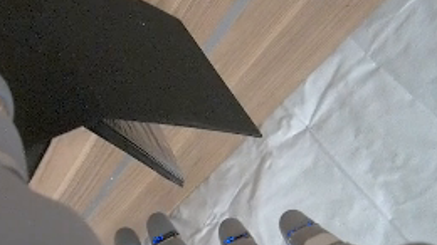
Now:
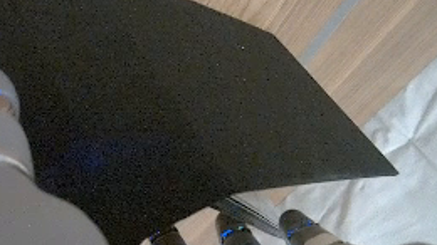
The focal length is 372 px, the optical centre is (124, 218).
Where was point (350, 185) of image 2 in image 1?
[260, 164]
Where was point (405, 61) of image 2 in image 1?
[301, 56]
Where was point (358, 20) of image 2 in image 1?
[254, 16]
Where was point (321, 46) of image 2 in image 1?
[224, 34]
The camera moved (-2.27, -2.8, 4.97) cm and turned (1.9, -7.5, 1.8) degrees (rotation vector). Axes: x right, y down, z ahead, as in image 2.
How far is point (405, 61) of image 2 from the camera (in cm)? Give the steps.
Match in image 1: (301, 56)
Lens distortion: small, but non-square pixels can throw off triangulation
Depth ~ 41.6 cm
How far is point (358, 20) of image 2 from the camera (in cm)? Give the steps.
Match in image 1: (254, 16)
Lens distortion: small, but non-square pixels can throw off triangulation
Depth ~ 31.2 cm
